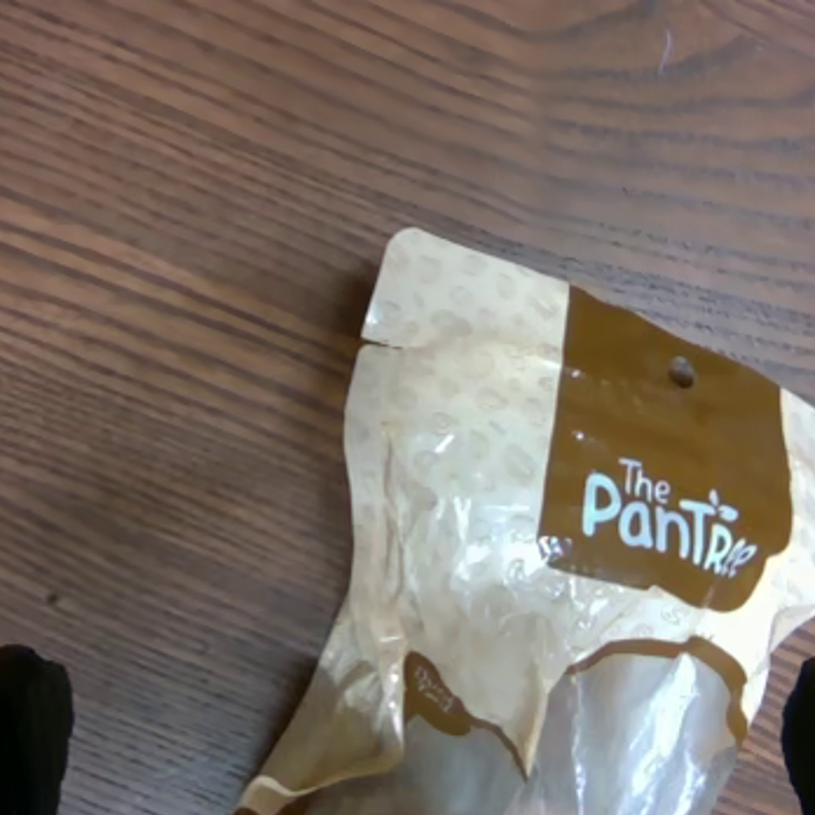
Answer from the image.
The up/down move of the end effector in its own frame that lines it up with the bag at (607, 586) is 3 centimetres down.
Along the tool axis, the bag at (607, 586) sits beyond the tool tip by 6 centimetres.
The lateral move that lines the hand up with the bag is 4 centimetres to the right.
